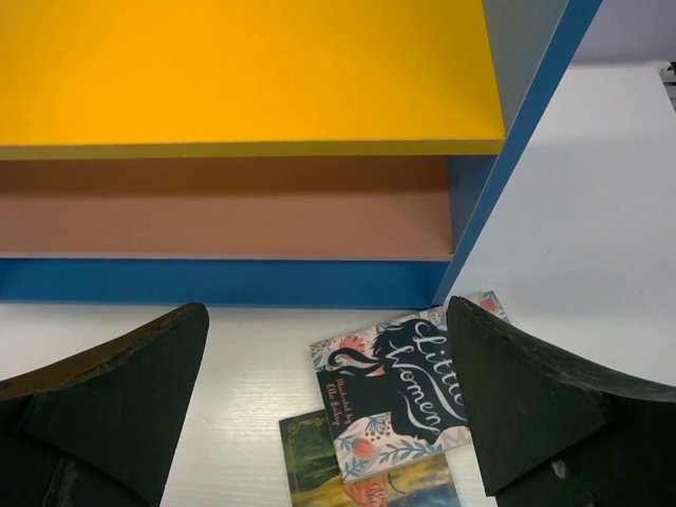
Find the distance between the dark green cover seen at [312, 455] and point [555, 400].
13.9 inches.
what is distance of the dark green cover seen at [312, 455] to the camera
15.1 inches.
How much distance separates the camera from point [407, 295]?
17.4 inches.
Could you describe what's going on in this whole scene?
Two books, the upper one titled Little Women, lie overlapping on a white surface below a colourful shelf unit with yellow, pinkish-brown and blue parts. Two dark gripper fingers reach in from the lower left and right, and the right one covers part of the upper book.
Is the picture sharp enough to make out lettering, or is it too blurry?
Sharp enough, slightly soft
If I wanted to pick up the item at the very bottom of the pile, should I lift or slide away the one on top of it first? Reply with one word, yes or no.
Yes
